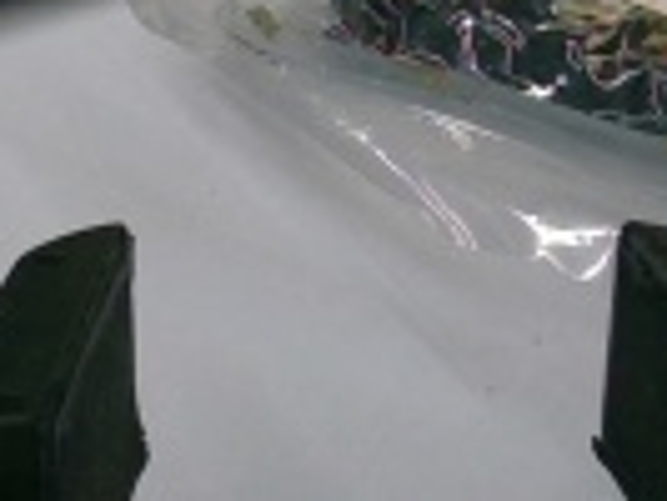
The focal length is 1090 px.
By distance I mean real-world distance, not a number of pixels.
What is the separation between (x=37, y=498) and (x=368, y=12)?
0.172m

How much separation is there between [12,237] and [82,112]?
3.6 centimetres

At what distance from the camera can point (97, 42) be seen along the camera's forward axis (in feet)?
0.801

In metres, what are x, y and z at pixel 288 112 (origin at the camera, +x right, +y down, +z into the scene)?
(-0.010, -0.029, 0.226)

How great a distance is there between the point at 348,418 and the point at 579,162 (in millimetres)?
69

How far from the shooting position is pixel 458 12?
0.226 meters

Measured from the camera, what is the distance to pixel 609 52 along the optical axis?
21.7cm

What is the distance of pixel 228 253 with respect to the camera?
20.3cm

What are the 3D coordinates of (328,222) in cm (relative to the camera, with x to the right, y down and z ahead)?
(-0.1, -0.5, 20.7)

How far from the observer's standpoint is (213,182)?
0.706ft

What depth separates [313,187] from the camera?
213 millimetres

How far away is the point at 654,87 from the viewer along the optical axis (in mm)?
211

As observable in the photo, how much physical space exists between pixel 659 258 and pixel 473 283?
0.332 ft

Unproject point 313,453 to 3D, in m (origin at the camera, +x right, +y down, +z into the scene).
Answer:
(-0.003, 0.032, 0.175)

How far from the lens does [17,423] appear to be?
6.9 cm

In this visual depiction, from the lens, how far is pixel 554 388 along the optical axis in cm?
18.2
